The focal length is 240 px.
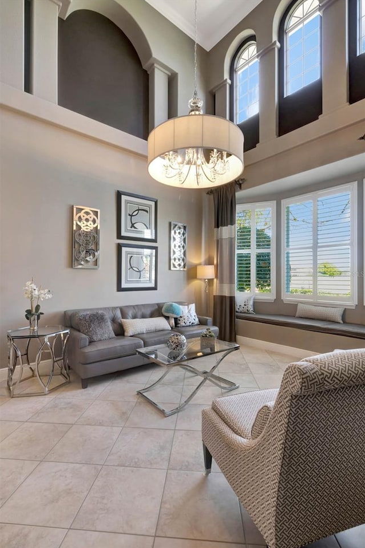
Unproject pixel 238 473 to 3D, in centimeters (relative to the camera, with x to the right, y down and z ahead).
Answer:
(26, 92, 111)

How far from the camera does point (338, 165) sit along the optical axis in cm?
351

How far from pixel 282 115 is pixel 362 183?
5.63 feet

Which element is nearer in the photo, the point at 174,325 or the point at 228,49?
the point at 174,325

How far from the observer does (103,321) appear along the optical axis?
3.11 meters

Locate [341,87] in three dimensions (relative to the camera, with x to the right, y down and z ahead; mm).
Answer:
(2191, -2564, 3322)

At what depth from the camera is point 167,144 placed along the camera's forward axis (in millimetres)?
1943

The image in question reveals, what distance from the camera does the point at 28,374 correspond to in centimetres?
300

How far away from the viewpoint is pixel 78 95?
3584 mm

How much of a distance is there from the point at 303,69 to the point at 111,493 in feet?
18.9

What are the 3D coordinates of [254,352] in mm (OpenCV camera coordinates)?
(1200, 1312, 4019)

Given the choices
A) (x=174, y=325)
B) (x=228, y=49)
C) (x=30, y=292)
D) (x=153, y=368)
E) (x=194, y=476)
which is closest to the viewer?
(x=194, y=476)

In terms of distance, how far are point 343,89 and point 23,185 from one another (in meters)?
4.45

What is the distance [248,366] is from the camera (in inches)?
133

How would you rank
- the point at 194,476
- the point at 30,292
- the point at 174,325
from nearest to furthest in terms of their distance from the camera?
1. the point at 194,476
2. the point at 30,292
3. the point at 174,325

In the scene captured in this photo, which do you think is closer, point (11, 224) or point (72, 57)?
point (11, 224)

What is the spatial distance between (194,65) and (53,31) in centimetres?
270

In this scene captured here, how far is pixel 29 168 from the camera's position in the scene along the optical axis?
307 centimetres

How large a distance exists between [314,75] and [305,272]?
315 cm

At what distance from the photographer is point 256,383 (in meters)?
2.83

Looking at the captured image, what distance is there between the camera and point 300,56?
13.0 feet

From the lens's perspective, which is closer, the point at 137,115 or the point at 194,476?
the point at 194,476

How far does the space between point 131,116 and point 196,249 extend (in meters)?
2.64
